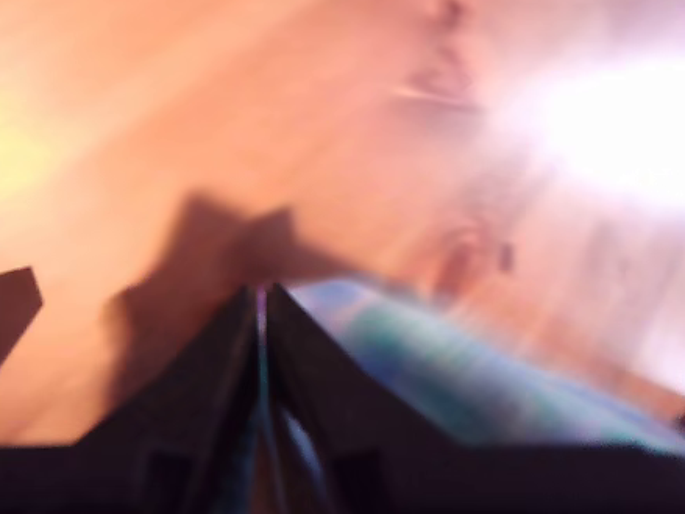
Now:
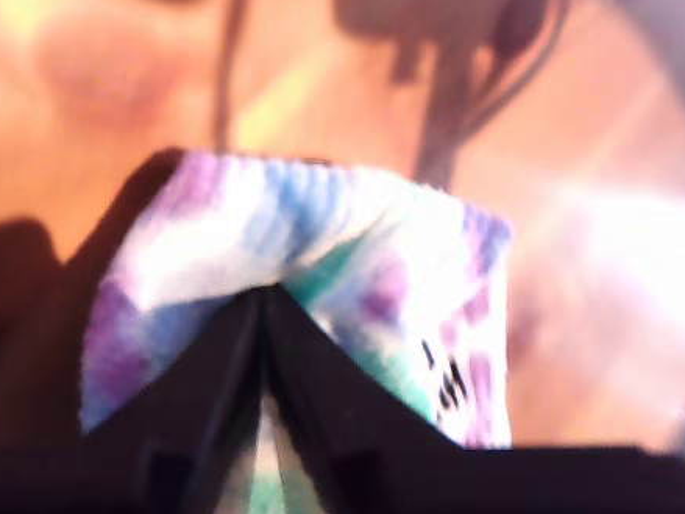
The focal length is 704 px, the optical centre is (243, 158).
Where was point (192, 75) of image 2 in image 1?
hidden
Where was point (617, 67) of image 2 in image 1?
[502, 312]
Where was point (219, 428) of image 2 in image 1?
on the gripper
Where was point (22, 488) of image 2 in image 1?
on the gripper
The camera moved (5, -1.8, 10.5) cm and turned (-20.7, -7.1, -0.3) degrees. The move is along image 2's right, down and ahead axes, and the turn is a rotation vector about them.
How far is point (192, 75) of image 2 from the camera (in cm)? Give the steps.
Same point in image 1: hidden, so can't triangulate
Depth by eye ≈ 11.6 cm
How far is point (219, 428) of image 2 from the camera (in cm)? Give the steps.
Same point in image 1: it moves with the camera, so can't triangulate
Depth by eye ≈ 8.7 cm
